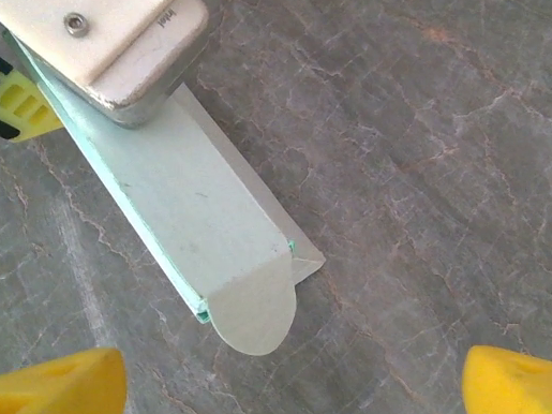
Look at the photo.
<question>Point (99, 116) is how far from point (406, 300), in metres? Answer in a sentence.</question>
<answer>A straight line from point (406, 300) to point (99, 116) would be 0.186 metres long.</answer>
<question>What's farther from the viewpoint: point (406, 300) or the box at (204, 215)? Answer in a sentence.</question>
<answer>Depth comparison of point (406, 300) and the box at (204, 215): the farther is point (406, 300).</answer>
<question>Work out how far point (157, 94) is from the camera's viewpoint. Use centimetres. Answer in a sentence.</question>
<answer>From the viewpoint of this photo, point (157, 94) is 12.5 centimetres away.</answer>
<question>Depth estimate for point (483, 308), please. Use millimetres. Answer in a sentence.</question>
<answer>Point (483, 308) appears at a camera distance of 232 millimetres.</answer>
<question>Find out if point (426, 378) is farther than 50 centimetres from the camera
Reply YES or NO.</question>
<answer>NO.</answer>
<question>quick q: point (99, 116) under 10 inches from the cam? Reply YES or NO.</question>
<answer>YES.</answer>
